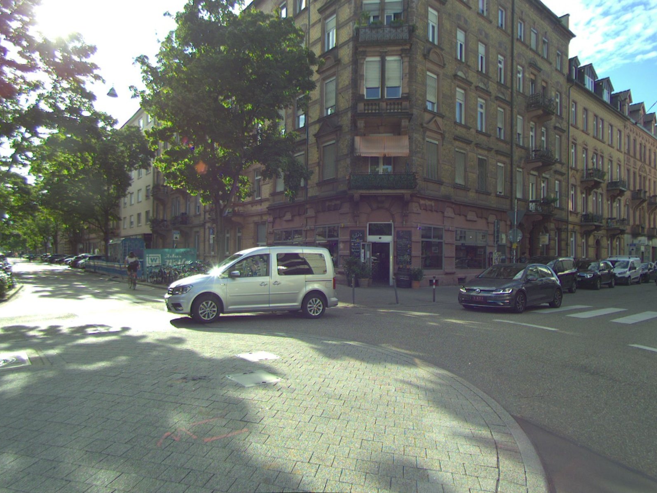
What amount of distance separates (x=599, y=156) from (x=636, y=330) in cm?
3700

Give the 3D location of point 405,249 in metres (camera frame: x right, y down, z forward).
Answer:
(3.69, 0.17, 19.80)

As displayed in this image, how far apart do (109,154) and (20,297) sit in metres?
28.9

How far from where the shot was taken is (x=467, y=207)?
24076 millimetres

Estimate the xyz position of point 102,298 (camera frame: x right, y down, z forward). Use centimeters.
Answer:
(-748, 167, 1297)

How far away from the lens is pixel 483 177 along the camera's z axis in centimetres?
2549

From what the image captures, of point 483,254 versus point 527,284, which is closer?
point 527,284

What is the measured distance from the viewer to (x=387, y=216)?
67.7 feet

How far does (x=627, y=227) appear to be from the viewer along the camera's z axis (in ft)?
148

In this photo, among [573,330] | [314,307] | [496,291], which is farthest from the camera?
[496,291]

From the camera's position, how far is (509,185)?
2721cm

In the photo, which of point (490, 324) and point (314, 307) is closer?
point (490, 324)

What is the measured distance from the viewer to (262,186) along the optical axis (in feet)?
89.1

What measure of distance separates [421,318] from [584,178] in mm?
32624

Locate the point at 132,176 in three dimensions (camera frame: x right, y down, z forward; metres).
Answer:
(-26.04, -8.89, 52.18)

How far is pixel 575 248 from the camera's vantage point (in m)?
35.3

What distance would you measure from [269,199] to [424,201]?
1026 cm

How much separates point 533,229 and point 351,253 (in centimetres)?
1671

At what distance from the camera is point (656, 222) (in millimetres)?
53735

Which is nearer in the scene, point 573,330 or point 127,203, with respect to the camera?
point 573,330

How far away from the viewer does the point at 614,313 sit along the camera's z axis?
38.4ft

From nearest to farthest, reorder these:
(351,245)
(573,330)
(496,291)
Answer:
(573,330), (496,291), (351,245)

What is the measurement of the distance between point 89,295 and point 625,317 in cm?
1662
